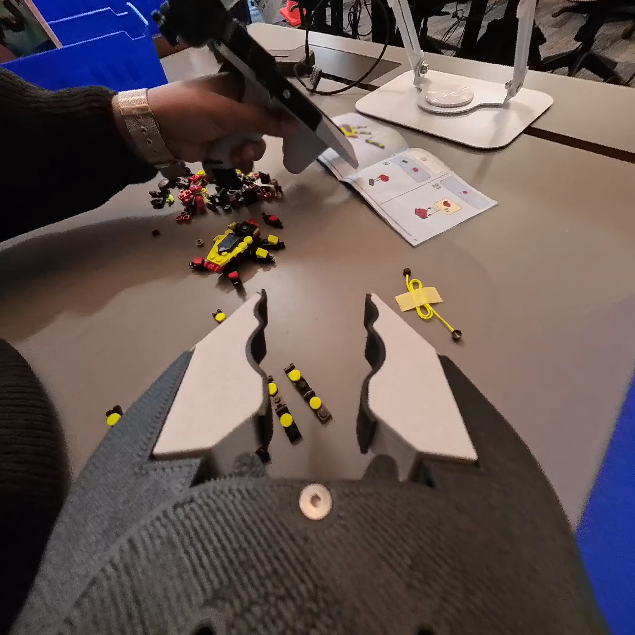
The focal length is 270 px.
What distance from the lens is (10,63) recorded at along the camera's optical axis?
0.338m

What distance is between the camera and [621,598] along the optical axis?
12.1 centimetres

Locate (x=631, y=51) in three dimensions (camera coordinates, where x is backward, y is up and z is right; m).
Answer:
(-1.876, 1.876, 2.211)

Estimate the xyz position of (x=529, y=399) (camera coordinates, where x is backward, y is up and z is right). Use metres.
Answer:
(-0.169, -0.052, 0.135)

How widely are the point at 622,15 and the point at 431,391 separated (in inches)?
96.58

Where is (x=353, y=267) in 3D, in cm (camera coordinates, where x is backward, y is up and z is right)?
(-24.2, 4.5, 3.3)

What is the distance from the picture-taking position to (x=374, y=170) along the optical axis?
0.308 m

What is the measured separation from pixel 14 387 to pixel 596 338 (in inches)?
16.12

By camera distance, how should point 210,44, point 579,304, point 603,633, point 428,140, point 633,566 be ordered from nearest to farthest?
point 603,633, point 633,566, point 579,304, point 210,44, point 428,140

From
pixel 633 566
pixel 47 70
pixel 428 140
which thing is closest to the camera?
pixel 633 566

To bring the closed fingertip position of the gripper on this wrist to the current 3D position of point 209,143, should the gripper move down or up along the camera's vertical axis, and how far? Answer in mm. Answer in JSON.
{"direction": "up", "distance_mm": 155}

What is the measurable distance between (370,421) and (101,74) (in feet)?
1.944

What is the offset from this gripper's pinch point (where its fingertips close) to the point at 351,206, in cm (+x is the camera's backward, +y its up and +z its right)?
(-13.4, 10.5, 3.6)

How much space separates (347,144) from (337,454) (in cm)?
28.1

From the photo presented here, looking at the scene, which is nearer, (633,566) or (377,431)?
(377,431)

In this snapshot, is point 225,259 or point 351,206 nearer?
point 225,259

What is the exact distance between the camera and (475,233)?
0.812 feet

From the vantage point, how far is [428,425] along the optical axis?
0.068 m

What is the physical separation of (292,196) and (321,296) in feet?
0.483

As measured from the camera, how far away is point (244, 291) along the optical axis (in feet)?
0.790

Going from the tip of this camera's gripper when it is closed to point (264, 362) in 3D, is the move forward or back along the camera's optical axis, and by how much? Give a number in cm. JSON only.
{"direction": "forward", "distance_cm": 5.0}

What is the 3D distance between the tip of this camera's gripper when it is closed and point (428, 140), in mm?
313

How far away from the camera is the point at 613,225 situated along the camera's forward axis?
0.236 m

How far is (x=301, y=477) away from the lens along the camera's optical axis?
0.526 feet

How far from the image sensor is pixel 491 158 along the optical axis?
30.5 centimetres

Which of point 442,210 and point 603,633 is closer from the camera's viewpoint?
point 603,633

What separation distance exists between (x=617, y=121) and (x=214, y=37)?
44.8 centimetres
